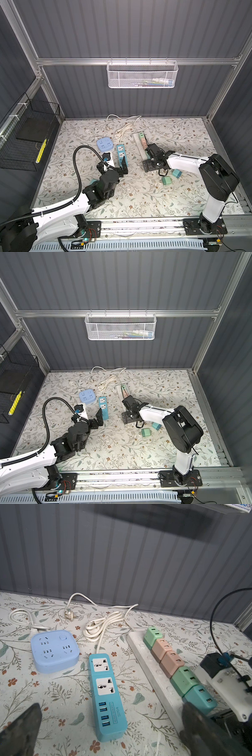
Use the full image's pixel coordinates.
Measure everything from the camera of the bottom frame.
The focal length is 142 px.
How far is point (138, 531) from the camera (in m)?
0.470
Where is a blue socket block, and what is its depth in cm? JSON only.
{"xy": [54, 652], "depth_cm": 31.7}
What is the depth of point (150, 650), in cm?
38.0
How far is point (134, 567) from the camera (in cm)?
53.6
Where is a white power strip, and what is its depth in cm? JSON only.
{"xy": [149, 669], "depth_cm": 34.5}
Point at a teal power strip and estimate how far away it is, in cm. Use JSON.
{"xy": [107, 700], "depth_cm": 26.3}
